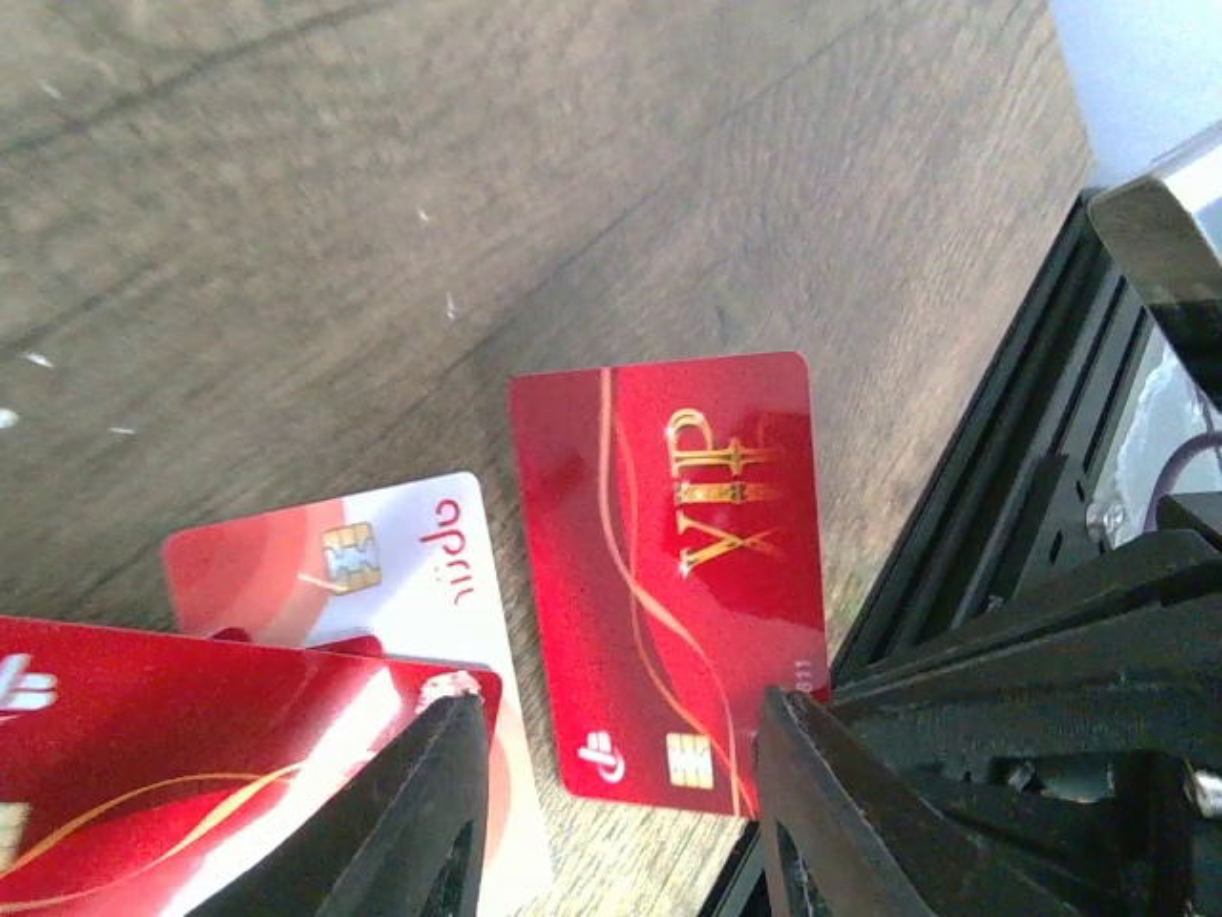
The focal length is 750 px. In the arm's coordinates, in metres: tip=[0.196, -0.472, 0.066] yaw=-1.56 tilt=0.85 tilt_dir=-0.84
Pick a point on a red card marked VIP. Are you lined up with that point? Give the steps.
Red card marked VIP: pixel (669, 574)
Where the gripper would land, going straight down: (437, 677)
Error right in the picture ≈ 0.030 m
Error up in the picture ≈ 0.019 m
Picture right, in the arm's axes = (cos(yaw), sin(yaw)) = (cos(-1.56), sin(-1.56)) = (0.011, -1.000)
Picture up, in the arm's axes = (-sin(yaw), cos(yaw)) = (1.000, 0.011)
Move = error right × picture right + error up × picture up = 0.030 × (0.011, -1.000) + 0.019 × (1.000, 0.011) = (0.019, -0.030) m
Target = tip + move = (0.196, -0.472) + (0.019, -0.030) = (0.215, -0.502) m
Length of the move = √(0.019² + (-0.030)²) = 0.036 m
Lined up (within 0.02 m)? 0.036 ≥ 0.02, so no
